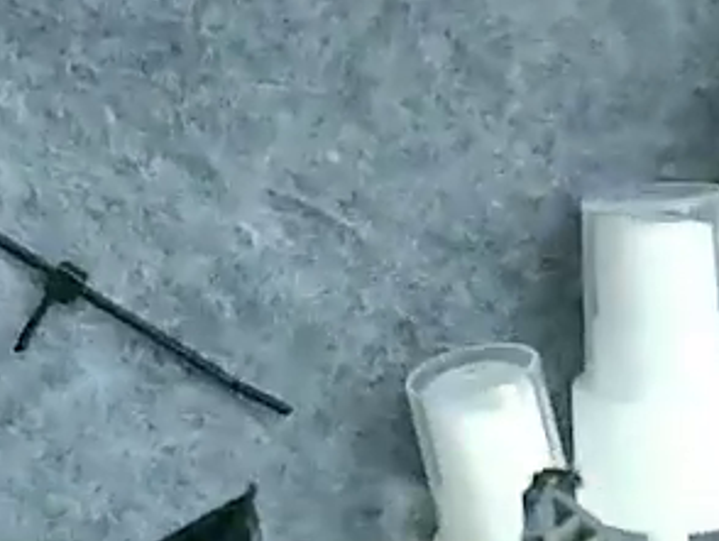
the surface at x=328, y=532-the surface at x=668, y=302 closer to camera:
The surface at x=668, y=302
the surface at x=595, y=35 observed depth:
141 mm
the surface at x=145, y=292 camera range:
146 mm
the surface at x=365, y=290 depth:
147 mm
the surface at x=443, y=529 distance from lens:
147 mm
